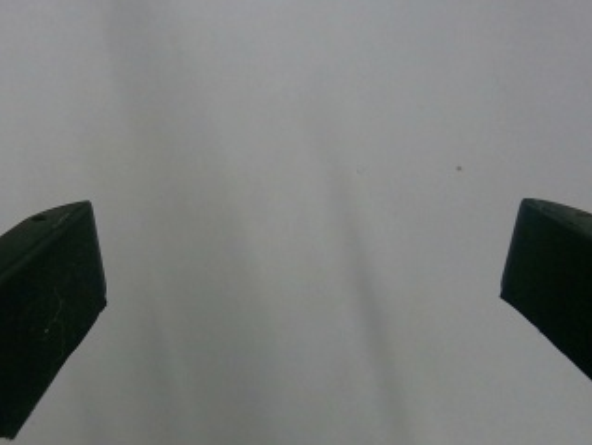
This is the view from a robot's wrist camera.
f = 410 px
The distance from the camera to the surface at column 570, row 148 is 198 millimeters.
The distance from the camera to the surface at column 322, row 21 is 200 millimeters.
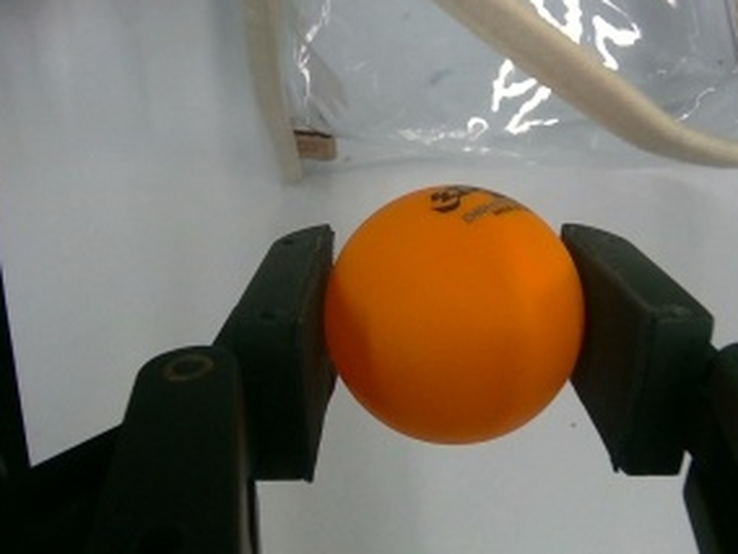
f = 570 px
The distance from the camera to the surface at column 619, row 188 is 284 millimeters.
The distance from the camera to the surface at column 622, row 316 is 79 millimeters.
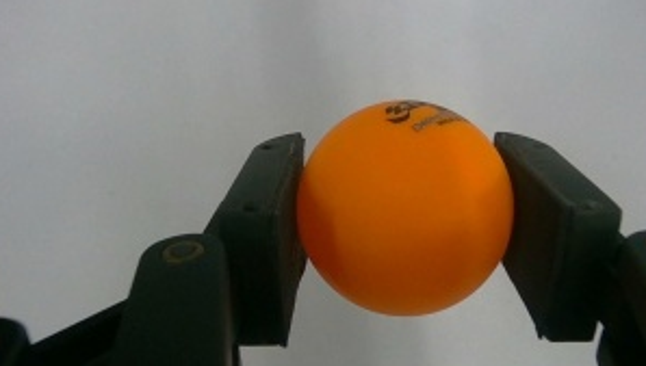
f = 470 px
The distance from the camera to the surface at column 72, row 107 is 221 millimeters.
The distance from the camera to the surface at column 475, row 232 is 83 millimeters.
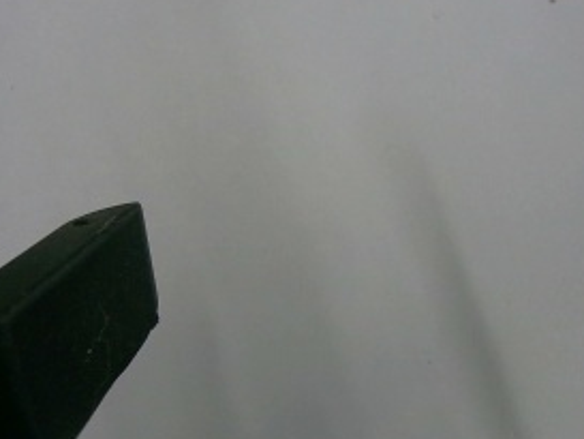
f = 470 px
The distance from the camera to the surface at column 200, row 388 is 186 millimeters.
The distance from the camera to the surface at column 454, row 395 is 167 millimeters.
